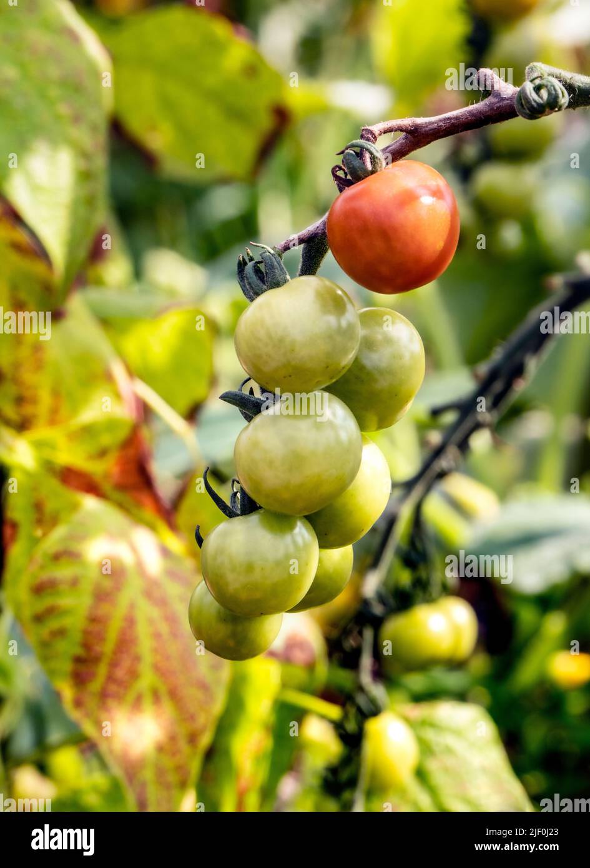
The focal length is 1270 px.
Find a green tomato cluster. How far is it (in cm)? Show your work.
Position in the image: (304, 458)
Endpoints: (241, 659), (348, 297)
Apparent span = sqrt((348 - 241)^2 + (659 - 297)^2) = 377 px
Actual span: about 8.0 cm
Depth = focal length * actual span / apparent span = 1270 * 8.0 / 377 = 26.9 cm
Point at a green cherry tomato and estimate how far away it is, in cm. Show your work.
Position in the image: (299, 452)
Endpoints: (247, 491), (351, 414)
Apparent span = sqrt((351 - 247)^2 + (491 - 414)^2) = 129 px
Actual span: about 2.7 cm
Depth = focal length * actual span / apparent span = 1270 * 2.7 / 129 = 26.6 cm
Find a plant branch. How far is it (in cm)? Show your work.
Position in the image: (449, 119)
Endpoints: (366, 140), (517, 91)
Apparent span = sqrt((517 - 366)^2 + (140 - 91)^2) = 159 px
Actual span: about 3.3 cm
Depth = focal length * actual span / apparent span = 1270 * 3.3 / 159 = 26.4 cm
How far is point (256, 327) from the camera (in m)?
0.26
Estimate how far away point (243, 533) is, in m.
0.27
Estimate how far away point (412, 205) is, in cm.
25.9
